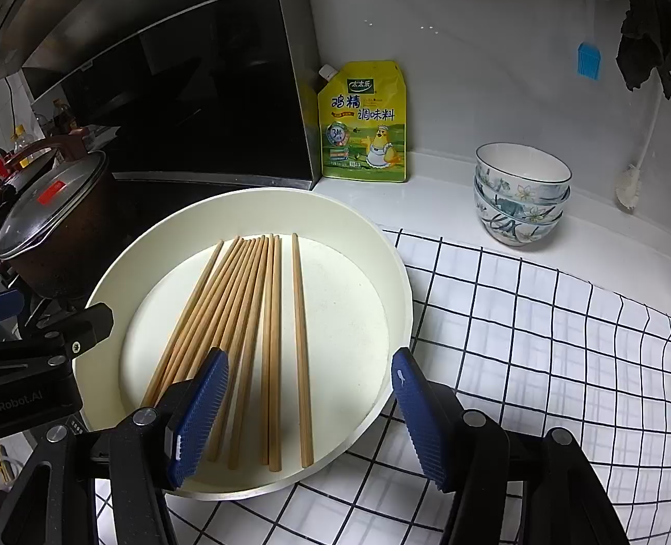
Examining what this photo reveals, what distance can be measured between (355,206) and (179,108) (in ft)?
1.07

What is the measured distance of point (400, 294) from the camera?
0.23 meters

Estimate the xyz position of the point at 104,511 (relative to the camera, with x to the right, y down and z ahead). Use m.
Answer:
(-0.205, 0.219, 0.166)

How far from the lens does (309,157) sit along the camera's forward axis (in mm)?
423

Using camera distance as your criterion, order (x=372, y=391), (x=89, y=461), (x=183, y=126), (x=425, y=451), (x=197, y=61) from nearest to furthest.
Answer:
1. (x=89, y=461)
2. (x=425, y=451)
3. (x=372, y=391)
4. (x=197, y=61)
5. (x=183, y=126)

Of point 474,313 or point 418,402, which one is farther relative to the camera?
point 474,313

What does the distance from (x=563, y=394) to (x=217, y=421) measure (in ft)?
1.01

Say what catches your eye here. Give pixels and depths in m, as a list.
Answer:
- checked cloth (541, 342): 0.262 m
- yellow seasoning pouch (365, 123): 0.409 m

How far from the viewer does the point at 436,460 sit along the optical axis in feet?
0.24

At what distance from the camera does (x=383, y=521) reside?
180mm

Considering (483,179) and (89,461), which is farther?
(483,179)

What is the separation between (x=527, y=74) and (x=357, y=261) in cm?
32.9

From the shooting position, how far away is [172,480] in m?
0.06

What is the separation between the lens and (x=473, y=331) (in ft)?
0.92

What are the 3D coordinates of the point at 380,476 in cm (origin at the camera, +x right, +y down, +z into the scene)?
(3.8, 15.5, 20.5)

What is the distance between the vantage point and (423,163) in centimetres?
43.8

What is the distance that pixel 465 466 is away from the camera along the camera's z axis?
0.07m

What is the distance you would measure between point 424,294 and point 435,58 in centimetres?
29.9
